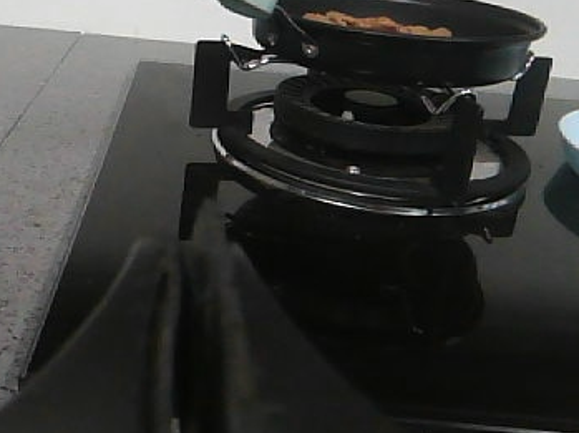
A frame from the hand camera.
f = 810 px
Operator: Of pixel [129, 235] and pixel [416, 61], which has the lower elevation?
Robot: pixel [129, 235]
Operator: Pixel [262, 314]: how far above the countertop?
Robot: roughly 4.5 inches
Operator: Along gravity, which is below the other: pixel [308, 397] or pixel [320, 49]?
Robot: pixel [320, 49]
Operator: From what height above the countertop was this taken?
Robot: roughly 6.6 inches
